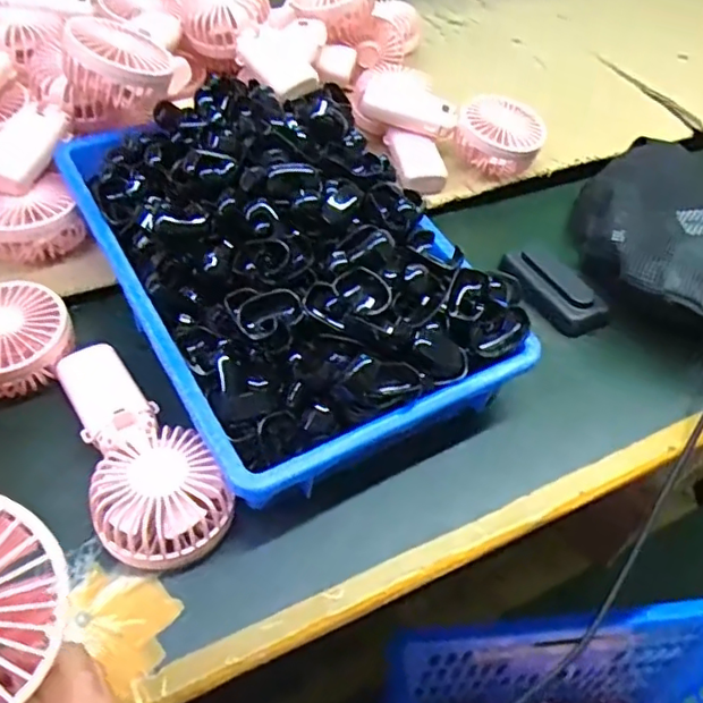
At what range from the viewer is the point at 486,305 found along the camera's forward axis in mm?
495

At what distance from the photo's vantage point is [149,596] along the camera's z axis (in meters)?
0.409

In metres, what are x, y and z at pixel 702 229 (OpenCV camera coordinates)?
(0.299, -0.104, 0.571)

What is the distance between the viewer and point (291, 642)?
1.324 feet

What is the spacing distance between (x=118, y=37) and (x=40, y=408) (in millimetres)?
304

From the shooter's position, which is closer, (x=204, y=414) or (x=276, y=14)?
(x=204, y=414)

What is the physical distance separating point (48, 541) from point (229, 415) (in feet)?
0.683

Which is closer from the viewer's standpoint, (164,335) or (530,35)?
(164,335)

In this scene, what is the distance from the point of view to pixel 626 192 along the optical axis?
615 mm

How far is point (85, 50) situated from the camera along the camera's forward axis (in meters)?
0.509

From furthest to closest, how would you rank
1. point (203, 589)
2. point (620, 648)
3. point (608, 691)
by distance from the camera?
point (608, 691)
point (620, 648)
point (203, 589)

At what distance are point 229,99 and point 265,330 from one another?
232mm

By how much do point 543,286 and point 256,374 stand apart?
11.00 inches

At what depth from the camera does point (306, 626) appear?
1.341ft

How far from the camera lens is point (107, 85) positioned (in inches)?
22.09

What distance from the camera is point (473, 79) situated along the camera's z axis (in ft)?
2.640

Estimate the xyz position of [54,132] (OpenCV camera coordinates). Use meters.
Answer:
(-0.259, -0.192, 0.587)

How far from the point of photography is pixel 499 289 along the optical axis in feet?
1.694

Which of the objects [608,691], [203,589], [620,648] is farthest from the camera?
[608,691]

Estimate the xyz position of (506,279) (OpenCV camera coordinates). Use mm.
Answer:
(119, -55, 516)

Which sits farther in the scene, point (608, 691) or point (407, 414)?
point (608, 691)

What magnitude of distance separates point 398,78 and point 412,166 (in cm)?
12.1

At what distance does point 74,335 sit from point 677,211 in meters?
0.515
